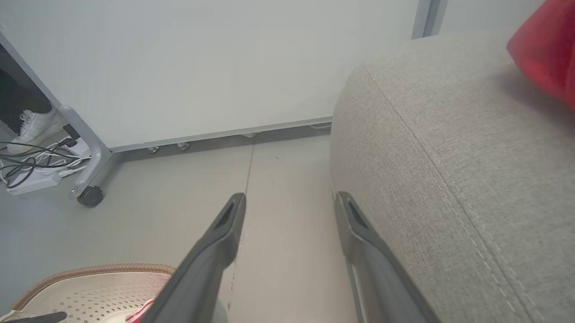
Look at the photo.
How much further from the lens than the spot at (323, 24) is the power strip at (40, 182)?
Roughly 8.5 in
How far off is the basket at (99, 271) from whoever took this picture?
Roughly 12.2 in
Between the castor at (90, 195) and the seat at (449, 148), what's closest to the camera?
The seat
Is the spot at (156, 79) less than 43 in away from where the picture was taken?
Yes
At what distance from the camera does the spot at (295, 298) appear?
Roughly 15.3 in
